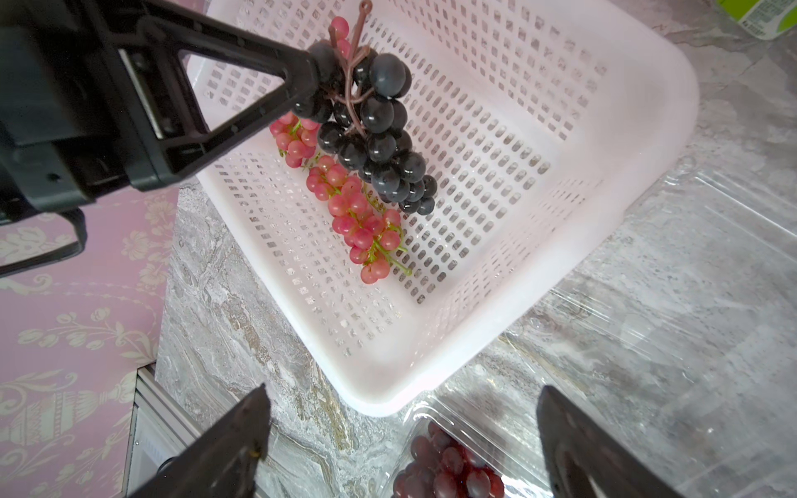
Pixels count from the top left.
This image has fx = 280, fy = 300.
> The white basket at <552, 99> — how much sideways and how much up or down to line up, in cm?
10.2 centimetres right and 8.5 centimetres up
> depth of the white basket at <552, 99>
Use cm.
~18.9 centimetres
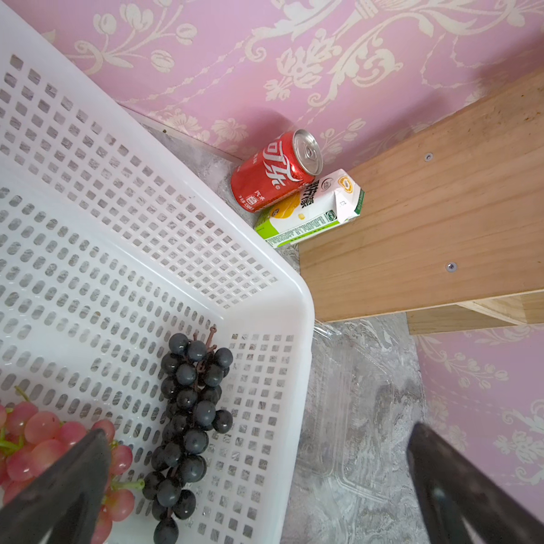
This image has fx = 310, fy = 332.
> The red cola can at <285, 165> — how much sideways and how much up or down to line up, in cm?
3.0 centimetres right and 2.8 centimetres up
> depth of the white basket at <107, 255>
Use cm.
~28.5 centimetres
